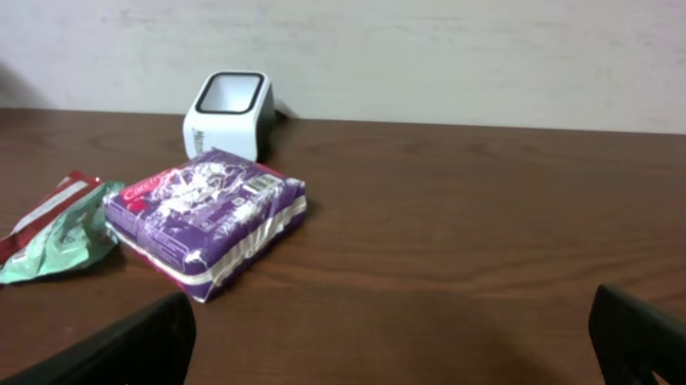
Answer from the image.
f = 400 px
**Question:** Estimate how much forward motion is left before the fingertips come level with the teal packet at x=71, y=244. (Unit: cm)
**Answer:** 18.1 cm.

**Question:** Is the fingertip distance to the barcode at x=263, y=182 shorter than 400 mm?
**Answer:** Yes.

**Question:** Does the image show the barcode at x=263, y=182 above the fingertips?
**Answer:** Yes.

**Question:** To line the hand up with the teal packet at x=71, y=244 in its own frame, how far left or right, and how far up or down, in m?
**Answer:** 0.244 m to the left, then 0.097 m down.

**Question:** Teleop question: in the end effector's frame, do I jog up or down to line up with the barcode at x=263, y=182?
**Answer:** Down.

